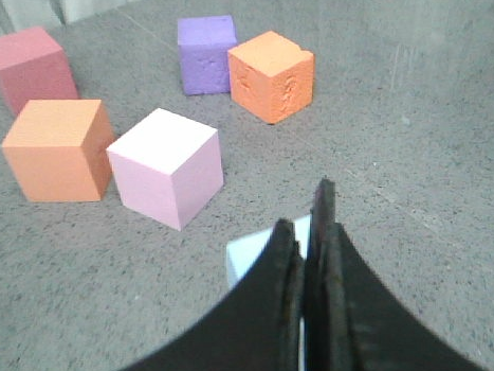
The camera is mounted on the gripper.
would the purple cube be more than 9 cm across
no
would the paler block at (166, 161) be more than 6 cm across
yes
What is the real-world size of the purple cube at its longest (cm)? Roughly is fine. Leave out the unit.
8
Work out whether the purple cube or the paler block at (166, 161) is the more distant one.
purple cube
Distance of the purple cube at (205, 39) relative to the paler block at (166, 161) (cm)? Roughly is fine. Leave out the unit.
18
